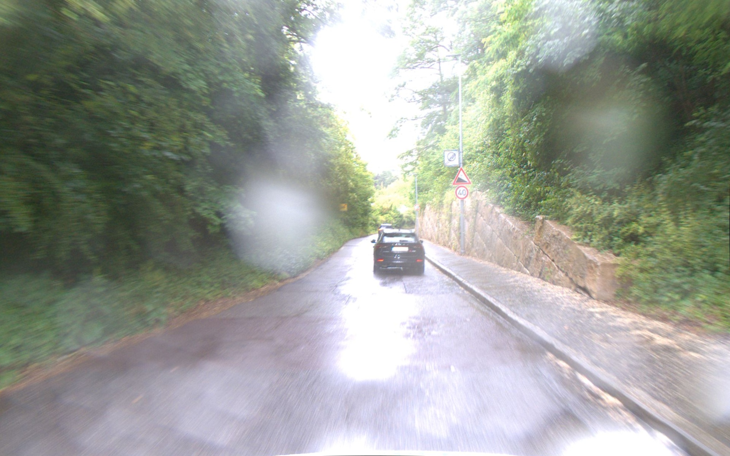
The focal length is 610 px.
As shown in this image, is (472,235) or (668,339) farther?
(472,235)

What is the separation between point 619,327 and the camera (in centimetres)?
789

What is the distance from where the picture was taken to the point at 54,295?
7.58 meters

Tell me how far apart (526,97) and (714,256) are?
10525mm

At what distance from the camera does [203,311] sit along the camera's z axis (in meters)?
11.3

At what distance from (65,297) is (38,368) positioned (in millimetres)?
1190

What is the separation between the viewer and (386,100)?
65666 mm

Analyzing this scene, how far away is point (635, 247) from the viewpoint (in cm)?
1072

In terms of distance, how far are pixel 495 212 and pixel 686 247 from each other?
10.9 m

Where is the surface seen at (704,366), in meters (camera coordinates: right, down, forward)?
(3.17, 1.28, 5.83)

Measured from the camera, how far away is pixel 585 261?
37.1 ft

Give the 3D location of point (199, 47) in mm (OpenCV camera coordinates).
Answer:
(-1778, -1741, 6352)

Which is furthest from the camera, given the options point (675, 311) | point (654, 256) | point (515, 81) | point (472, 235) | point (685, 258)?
point (472, 235)

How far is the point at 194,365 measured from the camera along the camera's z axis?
6792 mm

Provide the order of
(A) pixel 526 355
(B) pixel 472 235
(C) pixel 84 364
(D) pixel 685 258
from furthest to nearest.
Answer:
(B) pixel 472 235 > (D) pixel 685 258 > (A) pixel 526 355 > (C) pixel 84 364

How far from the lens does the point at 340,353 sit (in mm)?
7438

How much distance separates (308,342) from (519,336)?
9.67ft

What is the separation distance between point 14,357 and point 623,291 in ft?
29.3

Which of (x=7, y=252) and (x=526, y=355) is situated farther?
(x=7, y=252)

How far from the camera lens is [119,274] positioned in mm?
10632

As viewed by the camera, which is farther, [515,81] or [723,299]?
[515,81]

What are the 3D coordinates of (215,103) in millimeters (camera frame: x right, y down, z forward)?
(-3464, -2561, 13631)

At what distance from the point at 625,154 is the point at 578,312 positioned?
9.21 metres
